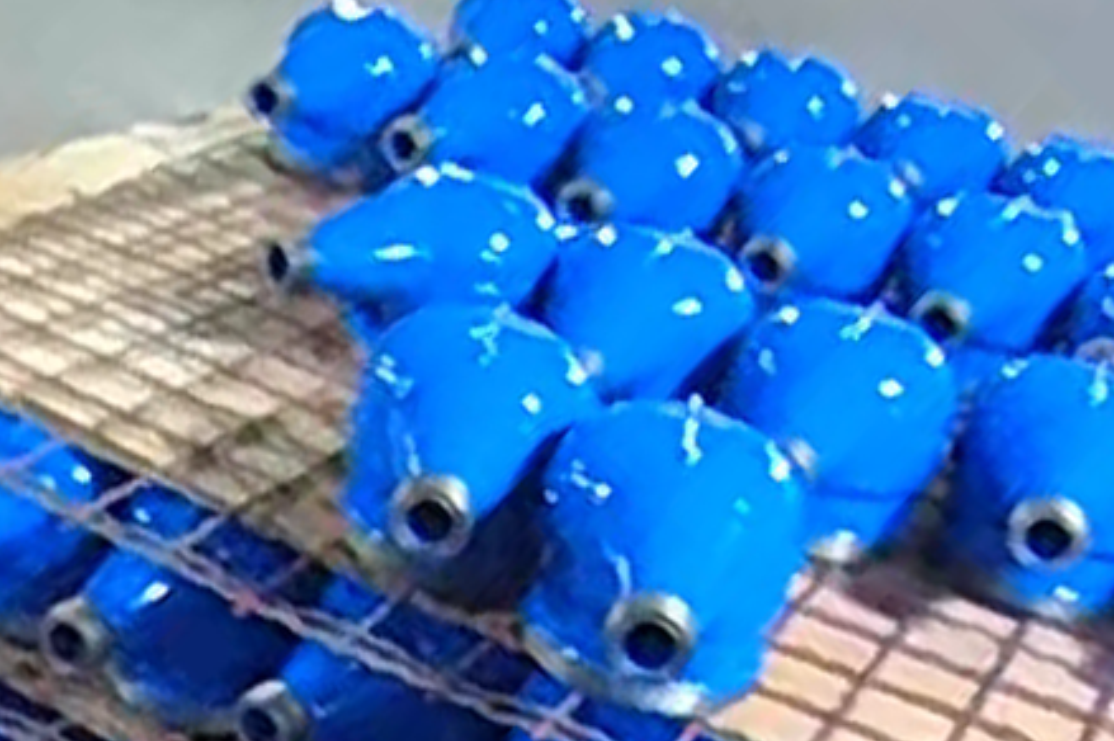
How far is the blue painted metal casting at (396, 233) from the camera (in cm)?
83.2
